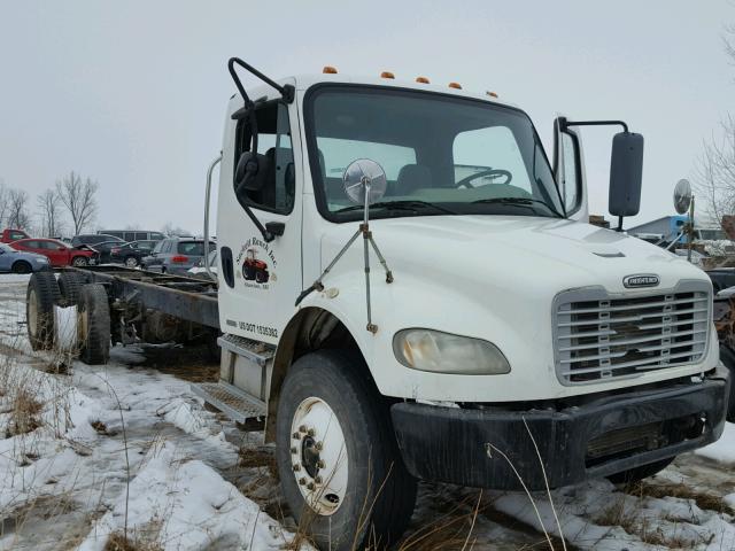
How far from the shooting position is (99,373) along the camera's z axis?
7.62 meters

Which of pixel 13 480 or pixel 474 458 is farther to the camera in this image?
pixel 13 480

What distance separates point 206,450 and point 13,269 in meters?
28.6

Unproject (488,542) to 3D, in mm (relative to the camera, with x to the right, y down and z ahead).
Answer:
(612, 1348, 3473)

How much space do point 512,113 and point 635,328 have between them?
206 centimetres

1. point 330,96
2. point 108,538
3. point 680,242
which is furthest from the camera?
point 680,242

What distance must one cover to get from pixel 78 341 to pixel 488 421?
6.46m

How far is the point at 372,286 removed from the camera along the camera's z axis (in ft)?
10.3

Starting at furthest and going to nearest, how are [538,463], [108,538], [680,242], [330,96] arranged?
[680,242]
[330,96]
[108,538]
[538,463]

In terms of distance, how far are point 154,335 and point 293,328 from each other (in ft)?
16.9

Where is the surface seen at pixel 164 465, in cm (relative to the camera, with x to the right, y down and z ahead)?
(-127, 119, 432)

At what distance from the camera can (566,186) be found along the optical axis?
4.77 metres

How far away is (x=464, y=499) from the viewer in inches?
157

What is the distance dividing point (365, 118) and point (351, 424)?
1806 millimetres

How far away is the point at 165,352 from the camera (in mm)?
9539

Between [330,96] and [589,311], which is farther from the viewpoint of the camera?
[330,96]

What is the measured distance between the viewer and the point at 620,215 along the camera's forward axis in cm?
421

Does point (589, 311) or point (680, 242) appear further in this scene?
point (680, 242)

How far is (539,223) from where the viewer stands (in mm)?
3766

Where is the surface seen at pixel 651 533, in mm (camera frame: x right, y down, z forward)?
(1452, 1317, 3514)

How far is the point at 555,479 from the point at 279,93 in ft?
8.33

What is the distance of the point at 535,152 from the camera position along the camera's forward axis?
4492 millimetres

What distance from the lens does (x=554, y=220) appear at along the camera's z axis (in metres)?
3.95
